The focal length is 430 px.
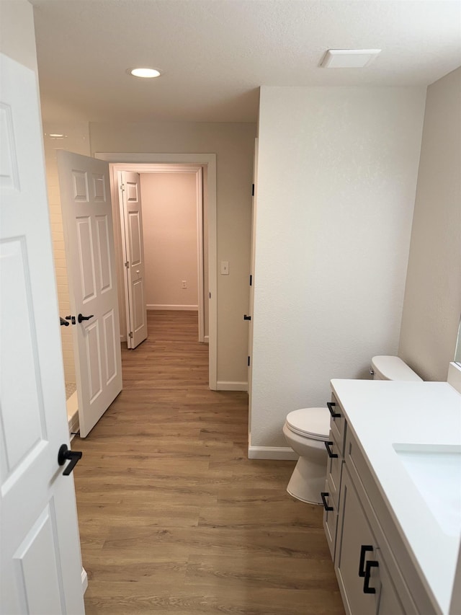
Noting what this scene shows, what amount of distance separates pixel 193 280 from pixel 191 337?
1564mm

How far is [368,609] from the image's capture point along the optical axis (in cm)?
140

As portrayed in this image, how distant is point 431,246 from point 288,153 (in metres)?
0.96

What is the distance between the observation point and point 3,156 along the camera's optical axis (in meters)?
1.06

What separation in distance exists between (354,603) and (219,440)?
1.77m

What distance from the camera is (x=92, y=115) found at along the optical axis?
329 cm

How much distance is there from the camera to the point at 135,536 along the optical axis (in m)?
2.33

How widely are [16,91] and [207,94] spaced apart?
1.73 m

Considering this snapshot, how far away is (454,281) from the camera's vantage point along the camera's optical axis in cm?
207

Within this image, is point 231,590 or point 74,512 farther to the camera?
point 231,590

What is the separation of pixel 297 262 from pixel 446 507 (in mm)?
1642

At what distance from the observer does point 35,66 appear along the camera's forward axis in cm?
154

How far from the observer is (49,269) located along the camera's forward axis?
4.32 feet

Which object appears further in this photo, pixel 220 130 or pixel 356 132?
pixel 220 130

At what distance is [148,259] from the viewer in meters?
6.95

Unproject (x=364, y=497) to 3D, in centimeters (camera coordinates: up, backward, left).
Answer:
(-67, -152, -47)

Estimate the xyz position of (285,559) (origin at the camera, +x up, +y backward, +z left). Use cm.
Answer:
(-127, -219, -28)

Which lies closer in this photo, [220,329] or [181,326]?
[220,329]

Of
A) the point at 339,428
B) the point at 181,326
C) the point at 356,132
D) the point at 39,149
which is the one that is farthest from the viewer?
the point at 181,326

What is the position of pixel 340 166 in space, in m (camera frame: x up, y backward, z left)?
(0.83, -2.55, -0.65)

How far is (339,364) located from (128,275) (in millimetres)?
2988

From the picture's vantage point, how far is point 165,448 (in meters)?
3.14

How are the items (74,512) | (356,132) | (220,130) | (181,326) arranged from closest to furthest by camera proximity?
(74,512), (356,132), (220,130), (181,326)
